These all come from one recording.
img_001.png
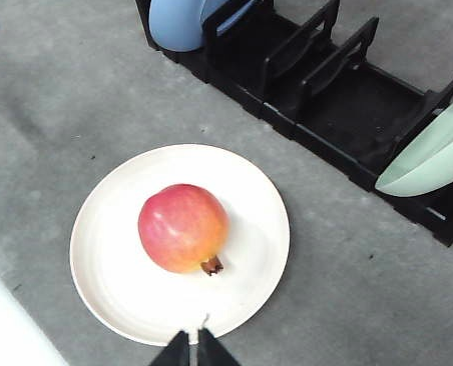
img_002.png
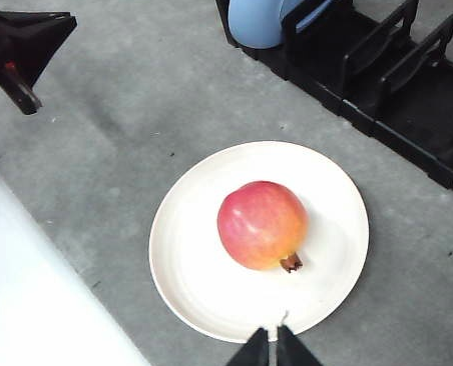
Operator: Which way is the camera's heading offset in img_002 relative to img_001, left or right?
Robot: left
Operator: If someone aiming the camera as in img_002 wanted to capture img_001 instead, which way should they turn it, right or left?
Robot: right
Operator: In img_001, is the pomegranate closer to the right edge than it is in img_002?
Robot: no
